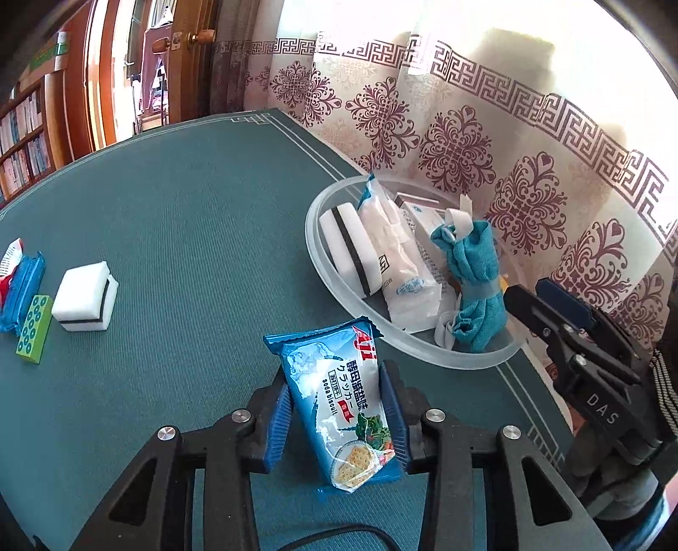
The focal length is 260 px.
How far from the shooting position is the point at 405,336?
5.92 inches

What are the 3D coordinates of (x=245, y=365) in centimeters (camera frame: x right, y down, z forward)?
(-6.1, 4.2, 15.5)

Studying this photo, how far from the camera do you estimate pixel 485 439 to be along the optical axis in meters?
0.067

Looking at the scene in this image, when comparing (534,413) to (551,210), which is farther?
(551,210)

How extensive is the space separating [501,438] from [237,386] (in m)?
0.142

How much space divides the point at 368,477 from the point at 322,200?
20.3 cm

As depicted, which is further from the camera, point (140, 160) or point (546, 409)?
point (140, 160)

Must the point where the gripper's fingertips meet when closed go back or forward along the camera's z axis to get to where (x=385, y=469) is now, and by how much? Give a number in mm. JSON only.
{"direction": "back", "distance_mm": 25}

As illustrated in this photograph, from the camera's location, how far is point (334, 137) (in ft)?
1.400

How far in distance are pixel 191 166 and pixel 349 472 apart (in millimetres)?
365

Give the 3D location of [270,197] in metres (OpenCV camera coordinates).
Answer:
(-0.076, -0.108, 0.259)

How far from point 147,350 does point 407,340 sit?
172mm

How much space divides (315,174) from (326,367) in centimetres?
27.2

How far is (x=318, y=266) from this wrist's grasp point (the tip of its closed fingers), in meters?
0.071

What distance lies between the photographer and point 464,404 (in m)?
0.170

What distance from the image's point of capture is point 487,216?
0.273 metres

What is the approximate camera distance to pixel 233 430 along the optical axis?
69 mm

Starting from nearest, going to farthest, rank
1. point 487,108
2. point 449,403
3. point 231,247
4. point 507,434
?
point 507,434
point 449,403
point 231,247
point 487,108

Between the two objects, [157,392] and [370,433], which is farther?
[157,392]

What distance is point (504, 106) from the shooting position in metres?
0.211

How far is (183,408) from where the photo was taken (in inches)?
5.03

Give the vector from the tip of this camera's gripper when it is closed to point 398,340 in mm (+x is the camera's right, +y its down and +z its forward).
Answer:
(34, -10, 20)

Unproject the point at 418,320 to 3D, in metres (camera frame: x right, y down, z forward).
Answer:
(0.057, 0.016, 0.187)

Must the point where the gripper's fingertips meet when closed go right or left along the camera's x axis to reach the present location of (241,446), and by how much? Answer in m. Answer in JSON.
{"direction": "left", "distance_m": 0.030}

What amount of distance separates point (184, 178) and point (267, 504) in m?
0.336

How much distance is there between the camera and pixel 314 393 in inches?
4.04

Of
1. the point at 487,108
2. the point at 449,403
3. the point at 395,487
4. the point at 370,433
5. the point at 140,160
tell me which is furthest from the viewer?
the point at 140,160
